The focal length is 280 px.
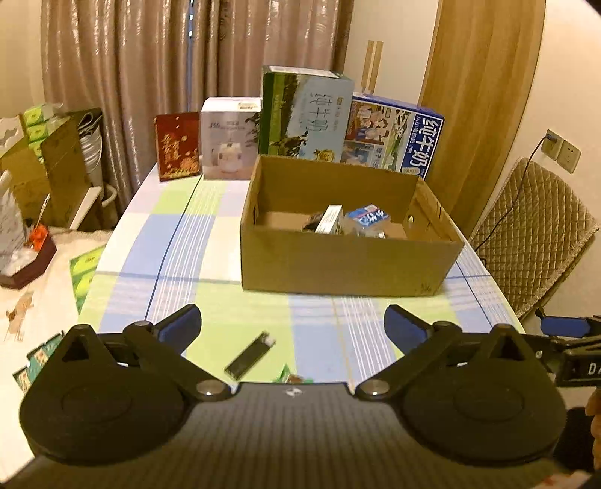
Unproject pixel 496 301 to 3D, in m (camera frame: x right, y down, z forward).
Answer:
(0.410, 0.126, 0.450)

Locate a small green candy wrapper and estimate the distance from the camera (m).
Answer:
(287, 374), 0.317 m

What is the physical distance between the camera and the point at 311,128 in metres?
0.600

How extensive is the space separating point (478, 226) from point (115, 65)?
6.196 ft

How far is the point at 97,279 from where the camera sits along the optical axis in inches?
15.36

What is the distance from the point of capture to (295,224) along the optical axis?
1.835ft

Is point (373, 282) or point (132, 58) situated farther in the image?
point (132, 58)

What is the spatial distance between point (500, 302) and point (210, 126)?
0.720 metres

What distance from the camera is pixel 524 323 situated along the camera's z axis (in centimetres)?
73.9

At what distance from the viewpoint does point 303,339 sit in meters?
0.372

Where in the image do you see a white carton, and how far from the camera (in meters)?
(331, 219), 0.479 meters

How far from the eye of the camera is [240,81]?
1.291 metres

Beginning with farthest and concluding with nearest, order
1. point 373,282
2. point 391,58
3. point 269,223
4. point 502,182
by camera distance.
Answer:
point 502,182
point 391,58
point 269,223
point 373,282

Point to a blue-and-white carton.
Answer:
[370, 216]

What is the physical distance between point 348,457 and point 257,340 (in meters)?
0.333

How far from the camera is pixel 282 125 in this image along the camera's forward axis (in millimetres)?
586

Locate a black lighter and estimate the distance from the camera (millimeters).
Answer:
[249,356], 333 millimeters

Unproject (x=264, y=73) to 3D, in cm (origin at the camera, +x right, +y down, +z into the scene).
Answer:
(-5.9, -33.7, 50.2)

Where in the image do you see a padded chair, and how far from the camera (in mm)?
(533, 240), 684 mm

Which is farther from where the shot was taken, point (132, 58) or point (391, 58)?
point (132, 58)

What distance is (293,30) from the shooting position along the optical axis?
45.27 inches

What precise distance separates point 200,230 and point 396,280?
36.1 cm

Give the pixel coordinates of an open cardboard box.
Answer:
(349,263)
